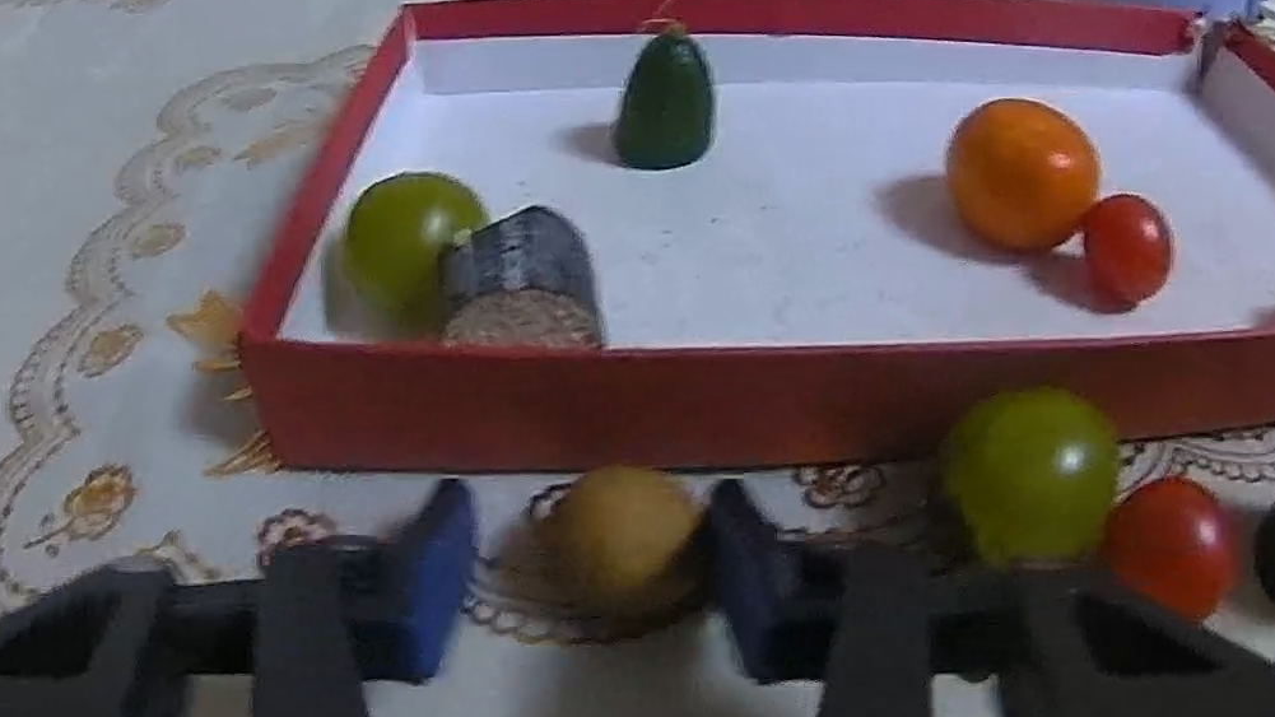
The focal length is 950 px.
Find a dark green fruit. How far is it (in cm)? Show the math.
Location: (666, 99)
Edge pixels: (660, 170), (670, 20)
Span in the image = √((670 - 660)² + (170 - 20)²) = 150 px
Physical span ≈ 4.4 cm
Depth = focal length · physical span / span in the image = 950 · 4.4 / 150 = 27.9 cm
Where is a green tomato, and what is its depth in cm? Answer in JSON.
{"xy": [410, 243], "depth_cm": 20.7}
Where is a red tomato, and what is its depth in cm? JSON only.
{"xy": [1127, 247], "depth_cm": 21.2}
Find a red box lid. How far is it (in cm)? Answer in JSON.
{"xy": [878, 401], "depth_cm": 16.8}
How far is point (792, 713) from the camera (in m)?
0.139
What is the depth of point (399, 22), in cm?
31.1
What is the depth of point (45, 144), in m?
0.321
